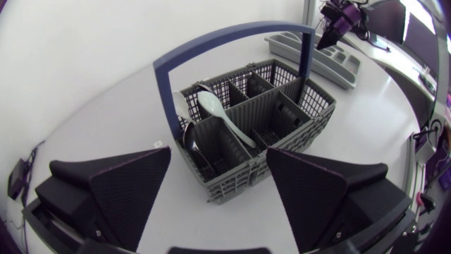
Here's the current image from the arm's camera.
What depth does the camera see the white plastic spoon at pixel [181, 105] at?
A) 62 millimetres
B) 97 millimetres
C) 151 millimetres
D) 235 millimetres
D) 235 millimetres
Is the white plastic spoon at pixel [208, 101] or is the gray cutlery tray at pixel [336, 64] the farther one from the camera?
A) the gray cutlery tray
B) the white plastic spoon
A) the gray cutlery tray
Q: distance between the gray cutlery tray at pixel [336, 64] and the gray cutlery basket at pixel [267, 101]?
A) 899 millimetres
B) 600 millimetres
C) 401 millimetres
C) 401 millimetres
